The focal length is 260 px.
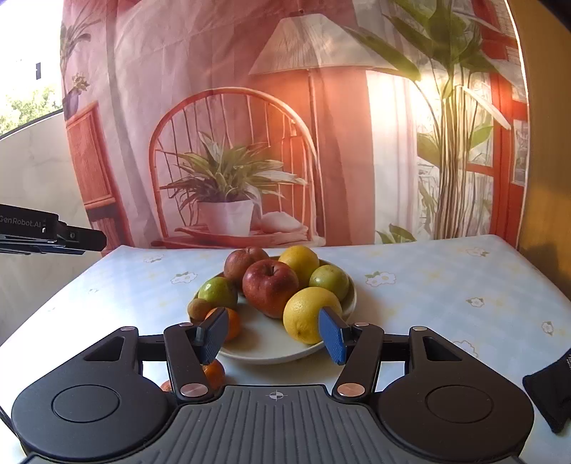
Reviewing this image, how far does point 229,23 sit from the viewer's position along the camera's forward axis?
0.39 metres

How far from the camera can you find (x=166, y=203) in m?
0.63

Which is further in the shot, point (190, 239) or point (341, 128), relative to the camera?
point (190, 239)

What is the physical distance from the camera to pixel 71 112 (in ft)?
1.80

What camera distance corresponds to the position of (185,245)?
2.221ft

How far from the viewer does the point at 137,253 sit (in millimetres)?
563

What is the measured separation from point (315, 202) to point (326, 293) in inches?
12.89

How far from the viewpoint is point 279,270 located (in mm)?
288

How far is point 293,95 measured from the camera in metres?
0.45

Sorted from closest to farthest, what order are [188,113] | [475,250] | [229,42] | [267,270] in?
1. [267,270]
2. [475,250]
3. [229,42]
4. [188,113]

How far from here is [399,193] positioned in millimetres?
496

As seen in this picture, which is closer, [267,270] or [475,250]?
[267,270]

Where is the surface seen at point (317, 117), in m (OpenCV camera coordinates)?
(0.083, -0.249, 0.462)

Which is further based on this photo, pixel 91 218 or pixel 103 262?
pixel 91 218

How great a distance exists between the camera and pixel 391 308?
290 millimetres

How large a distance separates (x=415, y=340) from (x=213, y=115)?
55.0 cm

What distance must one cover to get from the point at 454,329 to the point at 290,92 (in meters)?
0.47

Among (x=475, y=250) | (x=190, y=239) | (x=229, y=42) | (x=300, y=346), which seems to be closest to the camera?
(x=300, y=346)

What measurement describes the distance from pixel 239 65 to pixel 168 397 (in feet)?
1.83

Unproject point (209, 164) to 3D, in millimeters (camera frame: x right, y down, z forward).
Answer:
(-140, -185, 555)

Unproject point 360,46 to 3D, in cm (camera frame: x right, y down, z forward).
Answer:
(16.2, -37.6, 37.2)

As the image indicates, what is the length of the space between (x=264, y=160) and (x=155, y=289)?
32.3cm

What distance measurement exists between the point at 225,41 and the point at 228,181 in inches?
12.24
